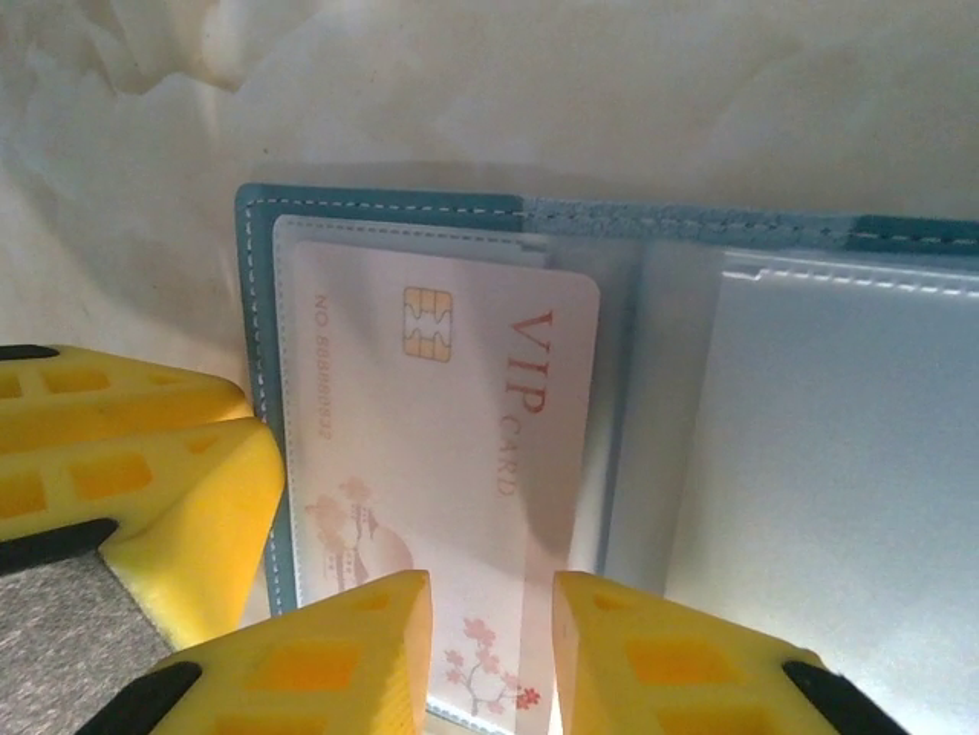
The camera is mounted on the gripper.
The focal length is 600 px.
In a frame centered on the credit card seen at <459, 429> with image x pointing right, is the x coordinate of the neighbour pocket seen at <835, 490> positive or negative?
positive
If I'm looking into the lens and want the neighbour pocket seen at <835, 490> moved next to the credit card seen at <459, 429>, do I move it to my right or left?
right
